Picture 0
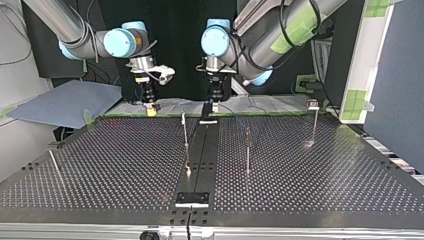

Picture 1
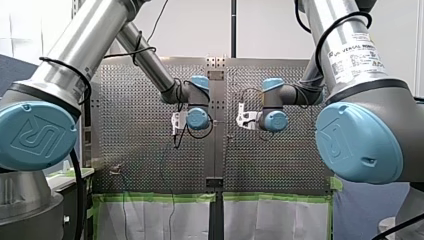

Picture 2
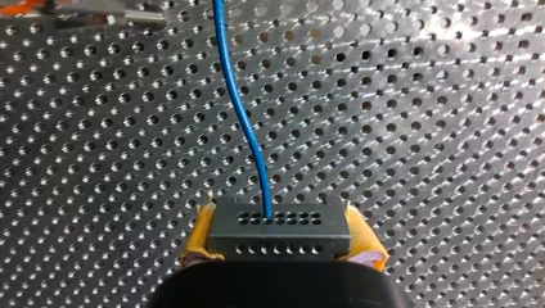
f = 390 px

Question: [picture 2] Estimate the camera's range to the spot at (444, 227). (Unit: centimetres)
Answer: 35.3

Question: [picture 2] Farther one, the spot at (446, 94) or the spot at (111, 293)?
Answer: spot at (111, 293)

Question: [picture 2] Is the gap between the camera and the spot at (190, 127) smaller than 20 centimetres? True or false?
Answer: False.

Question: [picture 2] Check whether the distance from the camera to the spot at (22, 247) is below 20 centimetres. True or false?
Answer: False.

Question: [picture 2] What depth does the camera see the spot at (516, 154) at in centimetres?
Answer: 32.8

